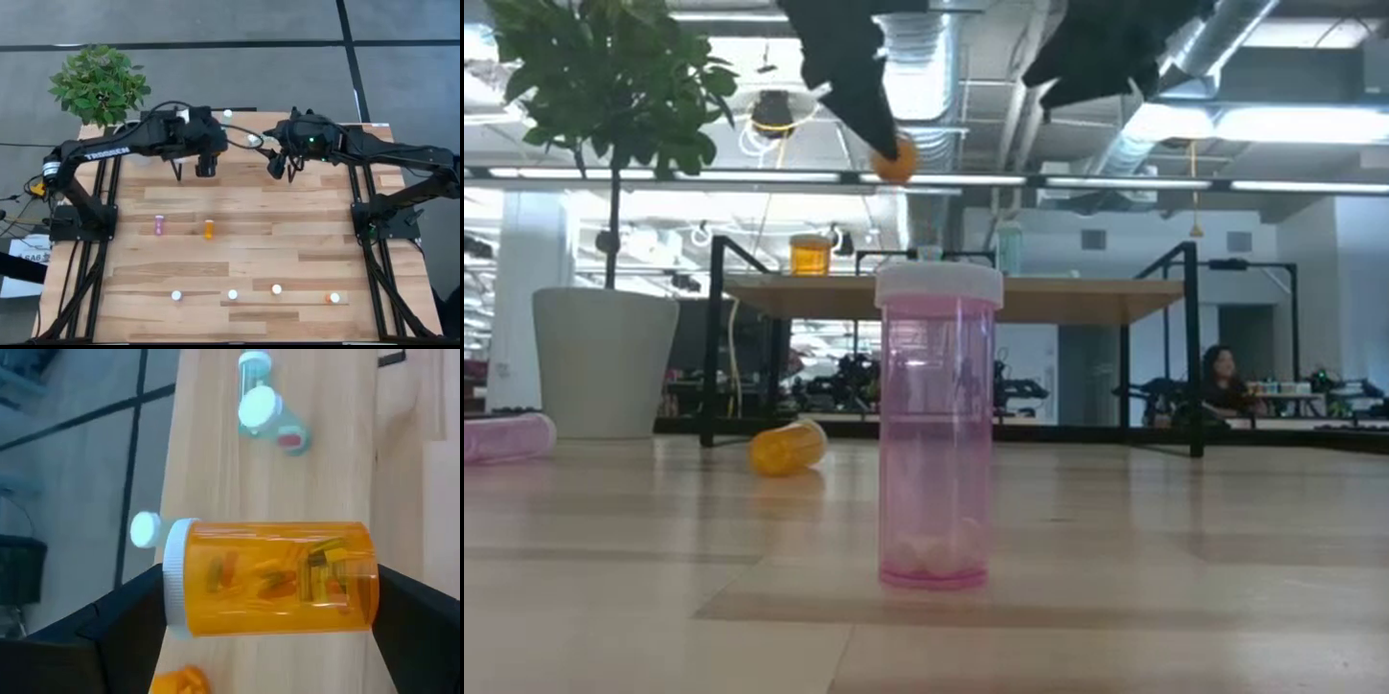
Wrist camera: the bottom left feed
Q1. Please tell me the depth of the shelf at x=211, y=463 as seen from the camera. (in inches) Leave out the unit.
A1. 11

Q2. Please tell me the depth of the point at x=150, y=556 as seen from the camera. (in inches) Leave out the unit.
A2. 67

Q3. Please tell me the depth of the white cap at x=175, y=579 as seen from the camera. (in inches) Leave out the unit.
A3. 4

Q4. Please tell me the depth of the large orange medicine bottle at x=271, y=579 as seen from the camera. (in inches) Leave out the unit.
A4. 4

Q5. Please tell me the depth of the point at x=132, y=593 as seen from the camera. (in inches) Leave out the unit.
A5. 3

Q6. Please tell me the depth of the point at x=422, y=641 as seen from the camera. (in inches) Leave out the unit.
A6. 3

